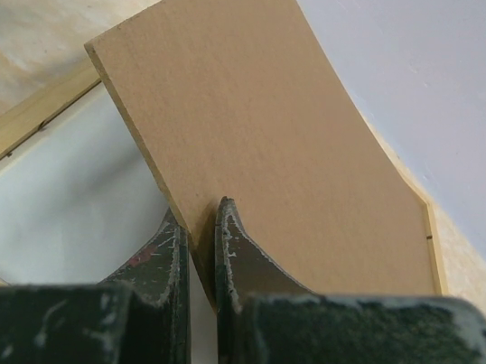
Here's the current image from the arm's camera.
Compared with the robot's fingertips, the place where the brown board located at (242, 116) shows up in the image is higher.
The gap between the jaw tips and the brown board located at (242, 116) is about 5.4 cm.
